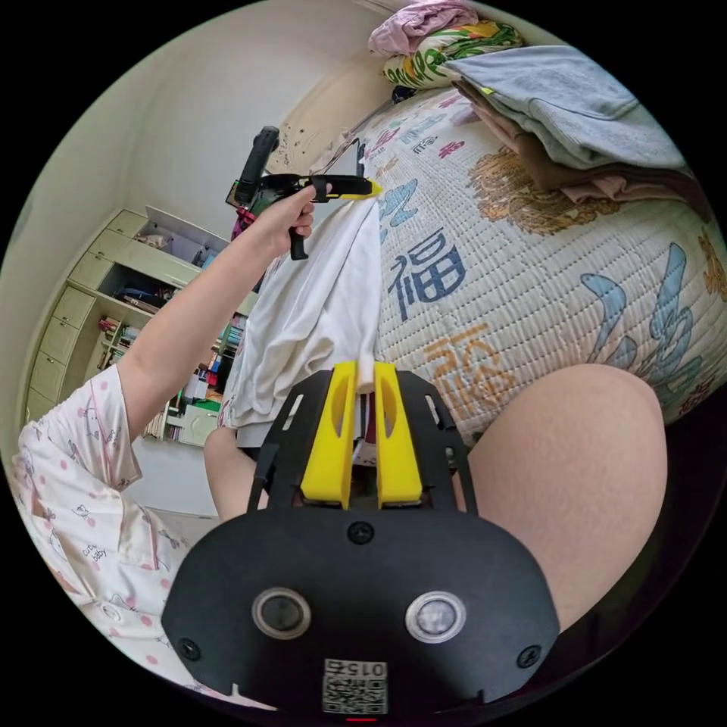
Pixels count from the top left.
<question>i need the depth for pixel (x=386, y=322)
A rough figure will do.</question>
<answer>23 cm</answer>
<question>What's the range from the camera to pixel (x=212, y=510)? A rough figure will do.</question>
<answer>233 cm</answer>
<question>What is the distance between pixel (x=420, y=349) and pixel (x=497, y=233), measured point to point? A rough figure will do.</question>
<answer>13 cm</answer>
